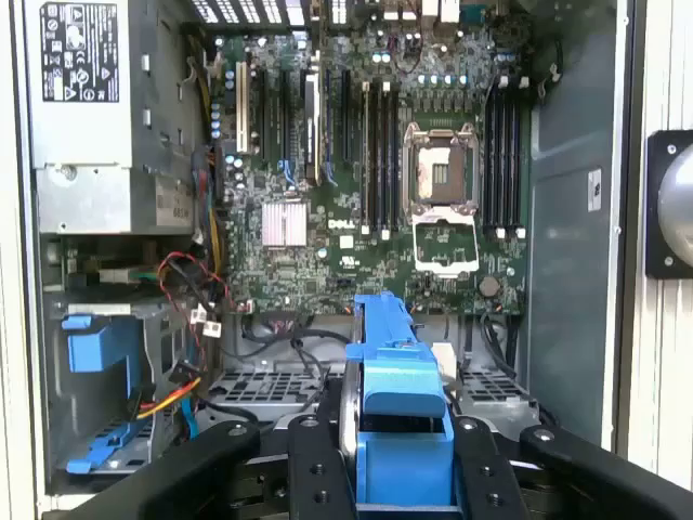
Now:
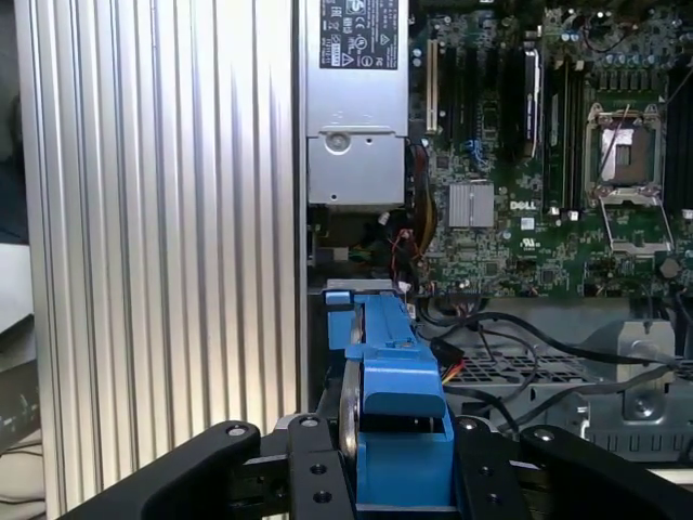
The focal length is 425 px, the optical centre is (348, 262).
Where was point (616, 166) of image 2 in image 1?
[434, 185]
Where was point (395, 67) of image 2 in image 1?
[117, 100]
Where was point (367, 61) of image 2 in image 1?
[89, 94]
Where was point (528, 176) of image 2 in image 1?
[346, 194]
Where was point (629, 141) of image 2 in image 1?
[446, 160]
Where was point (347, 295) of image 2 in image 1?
[87, 319]
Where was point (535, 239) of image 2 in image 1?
[354, 258]
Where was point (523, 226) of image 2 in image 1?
[342, 245]
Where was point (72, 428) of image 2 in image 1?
out of view
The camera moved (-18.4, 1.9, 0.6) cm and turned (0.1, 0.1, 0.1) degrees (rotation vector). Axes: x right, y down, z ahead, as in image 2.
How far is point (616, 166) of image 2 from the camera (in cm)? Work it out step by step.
Match in image 1: (434, 185)
Lens distortion: small
Without the rotation = (434, 185) rotated by (-0.1, -0.1, -0.1) degrees = (433, 186)
Shift in x = 433 - 616 = -183 px
Pixels from centre = 433 - 348 = 85 px
Depth = (focal length * move right - pixels from centre * move ahead) / shift = (425 * (-18.4) - 85 * 0.6) / (-183) = (-7820 - 51) / (-183) = -7871 / (-183) = 43.0 cm
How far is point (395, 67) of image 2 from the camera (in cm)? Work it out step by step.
Match in image 1: (117, 100)
Lens distortion: small
Without the rotation = (117, 100) rotated by (-0.1, -0.1, -0.1) degrees = (116, 101)
Shift in x = 116 - 395 = -279 px
Pixels from centre = 116 - 348 = -232 px
Depth = (focal length * move right - pixels from centre * move ahead) / shift = (425 * (-18.4) - (-232) * 0.6) / (-279) = (-7820 - (-139.2)) / (-279) = -7680.8 / (-279) = 27.5 cm
